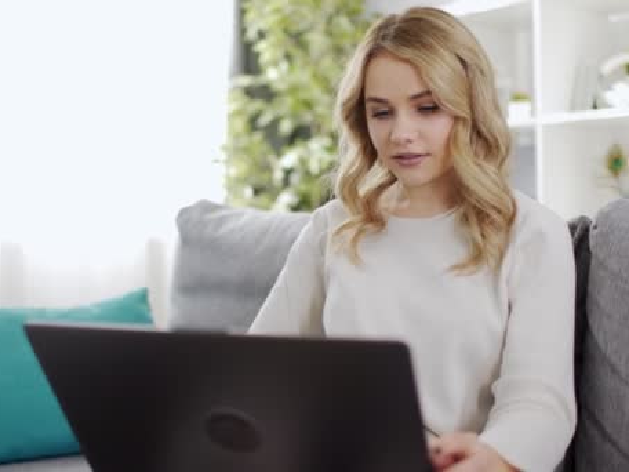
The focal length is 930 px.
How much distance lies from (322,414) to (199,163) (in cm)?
259

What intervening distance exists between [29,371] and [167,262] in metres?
1.26

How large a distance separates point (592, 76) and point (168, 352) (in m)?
2.24

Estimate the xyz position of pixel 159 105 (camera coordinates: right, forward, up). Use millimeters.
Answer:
(-550, 3304, 462)

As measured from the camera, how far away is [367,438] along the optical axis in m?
0.90

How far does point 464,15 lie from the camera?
3.00 m

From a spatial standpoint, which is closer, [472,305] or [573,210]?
[472,305]

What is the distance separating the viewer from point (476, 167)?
150 centimetres

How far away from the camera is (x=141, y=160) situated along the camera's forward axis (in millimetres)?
3245

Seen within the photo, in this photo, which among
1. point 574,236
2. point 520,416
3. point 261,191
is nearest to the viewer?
point 520,416

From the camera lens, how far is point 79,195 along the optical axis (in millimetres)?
3074

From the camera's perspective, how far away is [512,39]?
320cm

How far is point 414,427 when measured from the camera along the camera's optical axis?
87 centimetres

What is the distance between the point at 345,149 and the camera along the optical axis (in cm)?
174

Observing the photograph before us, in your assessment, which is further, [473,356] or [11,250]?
[11,250]

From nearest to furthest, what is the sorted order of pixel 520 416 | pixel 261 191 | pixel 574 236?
pixel 520 416 < pixel 574 236 < pixel 261 191

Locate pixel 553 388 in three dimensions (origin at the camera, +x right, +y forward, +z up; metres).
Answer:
(0.34, 1.33, -0.22)

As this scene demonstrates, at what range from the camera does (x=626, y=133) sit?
295cm

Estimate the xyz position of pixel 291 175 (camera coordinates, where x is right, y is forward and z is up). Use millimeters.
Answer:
(-88, 3589, 231)

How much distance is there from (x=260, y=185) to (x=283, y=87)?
425mm

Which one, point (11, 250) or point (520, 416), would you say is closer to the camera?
point (520, 416)

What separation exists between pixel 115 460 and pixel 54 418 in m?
1.05

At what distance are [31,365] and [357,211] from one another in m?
0.94
